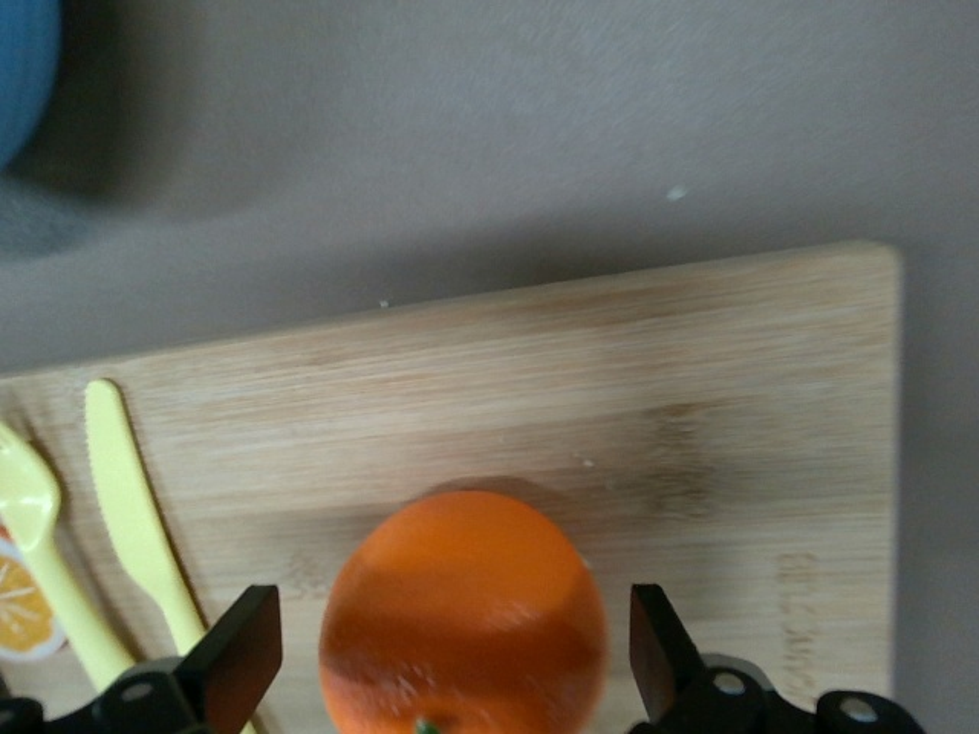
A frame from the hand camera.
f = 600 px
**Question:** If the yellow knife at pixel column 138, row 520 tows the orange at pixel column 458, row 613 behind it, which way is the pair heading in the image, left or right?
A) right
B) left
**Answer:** B

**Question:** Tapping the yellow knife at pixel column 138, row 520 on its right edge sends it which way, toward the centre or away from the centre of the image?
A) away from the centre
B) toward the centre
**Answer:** A

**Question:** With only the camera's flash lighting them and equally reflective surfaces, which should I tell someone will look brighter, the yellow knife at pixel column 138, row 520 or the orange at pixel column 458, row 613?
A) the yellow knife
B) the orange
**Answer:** B

